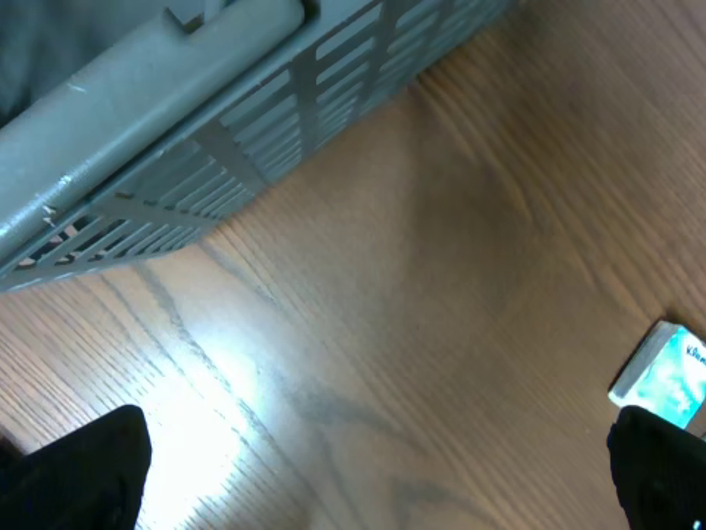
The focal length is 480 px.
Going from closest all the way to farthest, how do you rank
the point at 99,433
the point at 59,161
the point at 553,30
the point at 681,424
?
the point at 99,433 < the point at 59,161 < the point at 681,424 < the point at 553,30

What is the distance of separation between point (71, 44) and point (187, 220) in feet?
0.615

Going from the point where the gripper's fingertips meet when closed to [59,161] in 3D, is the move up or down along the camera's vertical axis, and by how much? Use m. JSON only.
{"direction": "up", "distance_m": 0.057}

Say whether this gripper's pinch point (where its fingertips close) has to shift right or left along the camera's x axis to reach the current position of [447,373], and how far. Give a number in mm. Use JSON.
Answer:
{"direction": "right", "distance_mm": 68}

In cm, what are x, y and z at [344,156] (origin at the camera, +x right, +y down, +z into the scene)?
(-0.6, -8.0, 35.5)

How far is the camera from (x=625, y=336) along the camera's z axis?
363 millimetres

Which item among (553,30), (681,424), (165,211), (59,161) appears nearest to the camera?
(59,161)

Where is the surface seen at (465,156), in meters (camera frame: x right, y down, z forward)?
(0.086, -0.082, 0.359)

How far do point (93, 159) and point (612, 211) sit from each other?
0.365m

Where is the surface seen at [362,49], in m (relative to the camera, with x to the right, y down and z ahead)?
(0.004, -0.077, 0.171)

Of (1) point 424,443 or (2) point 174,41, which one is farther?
(1) point 424,443

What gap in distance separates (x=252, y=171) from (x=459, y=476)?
0.880 ft

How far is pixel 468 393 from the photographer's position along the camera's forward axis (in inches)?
14.05

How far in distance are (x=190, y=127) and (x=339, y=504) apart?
31.1 cm

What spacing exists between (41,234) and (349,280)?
0.806 feet

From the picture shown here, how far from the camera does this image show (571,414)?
1.181 ft

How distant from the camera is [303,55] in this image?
0.135 meters

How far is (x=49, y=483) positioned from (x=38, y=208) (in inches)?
2.57

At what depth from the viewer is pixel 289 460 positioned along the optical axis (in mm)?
351

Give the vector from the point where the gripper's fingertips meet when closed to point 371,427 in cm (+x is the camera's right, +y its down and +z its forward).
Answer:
(1.0, 8.7, 25.8)

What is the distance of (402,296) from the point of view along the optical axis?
356mm

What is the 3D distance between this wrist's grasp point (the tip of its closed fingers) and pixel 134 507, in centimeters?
5.0

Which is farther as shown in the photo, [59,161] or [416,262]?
[416,262]

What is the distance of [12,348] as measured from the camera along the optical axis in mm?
343

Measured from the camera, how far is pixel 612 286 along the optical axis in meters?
0.363

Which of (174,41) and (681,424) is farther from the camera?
(681,424)

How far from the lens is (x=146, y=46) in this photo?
0.361 ft
